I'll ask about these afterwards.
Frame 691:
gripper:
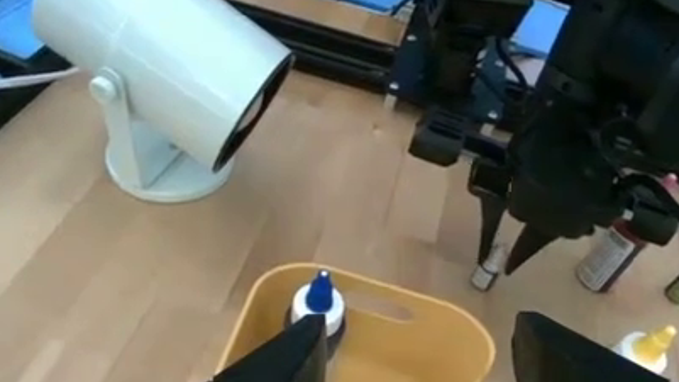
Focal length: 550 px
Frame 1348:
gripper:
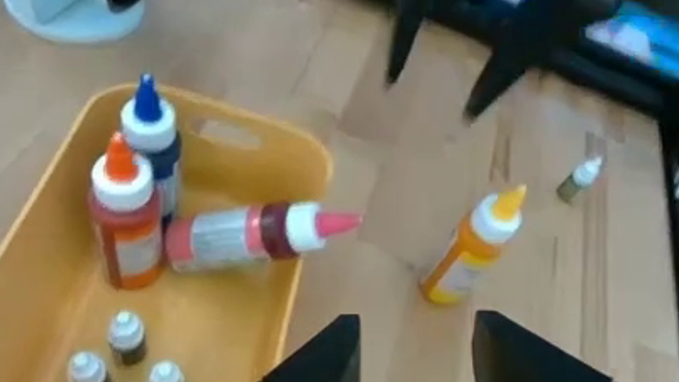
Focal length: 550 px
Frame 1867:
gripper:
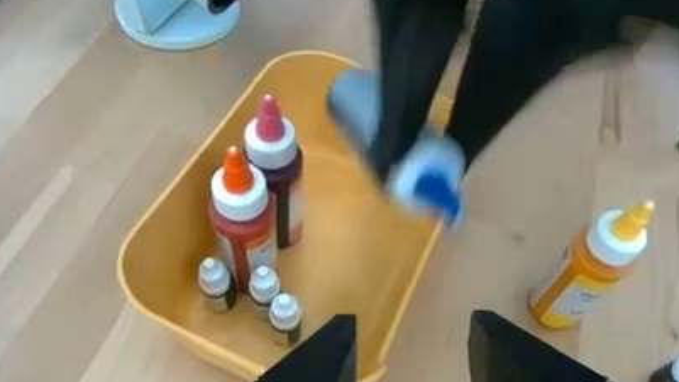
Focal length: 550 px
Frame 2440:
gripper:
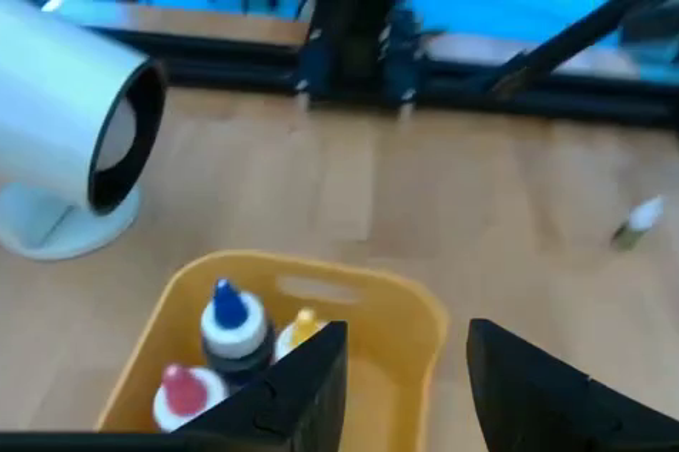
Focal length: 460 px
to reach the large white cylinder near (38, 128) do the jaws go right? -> No
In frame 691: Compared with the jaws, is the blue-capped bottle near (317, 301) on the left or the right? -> Left
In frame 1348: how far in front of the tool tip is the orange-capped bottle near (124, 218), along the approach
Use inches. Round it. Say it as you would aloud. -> Seven inches
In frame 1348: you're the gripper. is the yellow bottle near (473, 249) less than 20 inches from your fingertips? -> Yes
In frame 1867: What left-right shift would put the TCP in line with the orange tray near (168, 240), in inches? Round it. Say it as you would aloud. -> Left by five inches
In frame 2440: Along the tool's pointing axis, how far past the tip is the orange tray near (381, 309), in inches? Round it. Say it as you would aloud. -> Six inches
